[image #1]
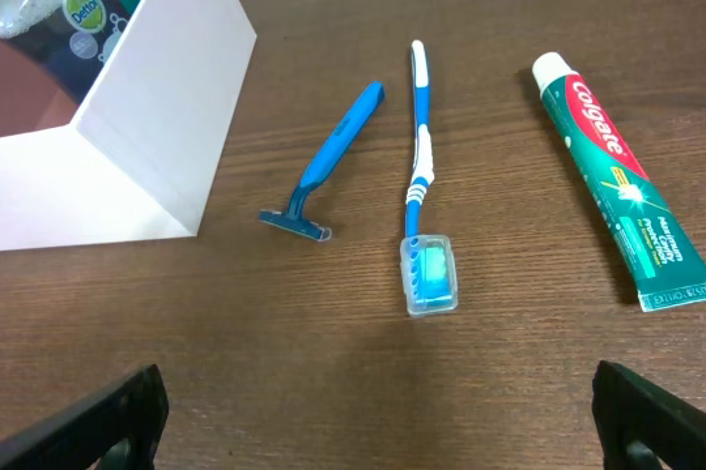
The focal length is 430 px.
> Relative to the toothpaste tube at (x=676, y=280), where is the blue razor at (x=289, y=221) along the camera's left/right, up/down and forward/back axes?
left 16.6 centimeters, up 2.6 centimeters, forward 6.3 centimeters
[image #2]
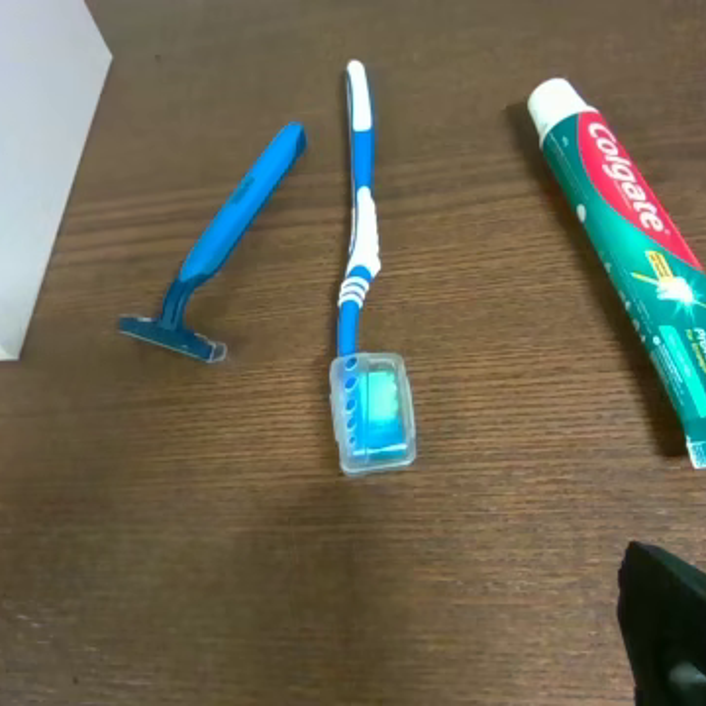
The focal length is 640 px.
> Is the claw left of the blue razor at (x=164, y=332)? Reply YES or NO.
NO
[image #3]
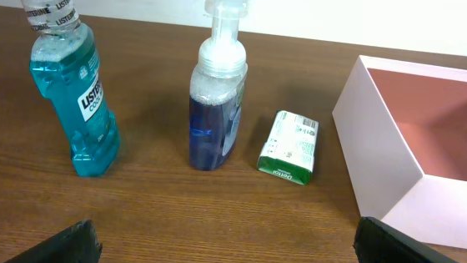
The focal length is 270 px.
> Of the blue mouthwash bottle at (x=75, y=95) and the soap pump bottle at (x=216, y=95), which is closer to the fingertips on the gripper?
the soap pump bottle
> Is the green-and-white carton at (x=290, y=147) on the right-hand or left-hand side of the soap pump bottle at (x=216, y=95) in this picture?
right
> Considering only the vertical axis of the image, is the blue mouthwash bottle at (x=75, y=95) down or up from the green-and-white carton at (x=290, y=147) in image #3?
up
